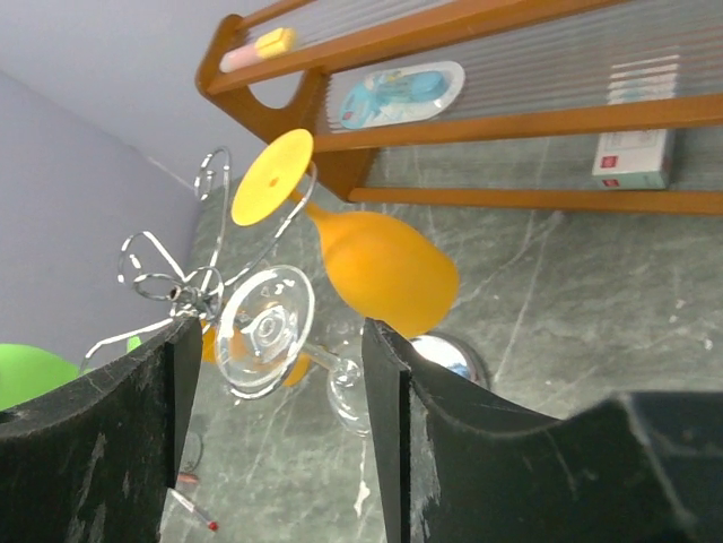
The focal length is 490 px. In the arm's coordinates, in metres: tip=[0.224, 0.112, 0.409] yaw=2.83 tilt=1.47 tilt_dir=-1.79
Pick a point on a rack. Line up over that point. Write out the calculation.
Rack: at (539, 44)
Going straight down, the gripper lands at: (614, 486)
Offset right in the image ≈ 0.079 m (measured in the arm's xy plane; from this camera angle, the point appears left of the landing spot)
Offset up in the image ≈ 0.349 m
Image right, in the arm's axes = (cos(yaw), sin(yaw)) = (cos(2.83), sin(2.83)) = (-0.952, 0.307)
Image up, in the arm's axes = (-sin(yaw), cos(yaw)) = (-0.307, -0.952)
Move = offset right · image right + offset up · image up = 0.079 · (-0.952, 0.307) + 0.349 · (-0.307, -0.952) = (-0.182, -0.308) m
New position = tip + move = (0.224, 0.112) + (-0.182, -0.308) = (0.042, -0.196) m
Distance to move = √((-0.182)² + (-0.308)²) = 0.358 m
Already lined up (within 0.02 m)? 0.358 ≥ 0.02, so no
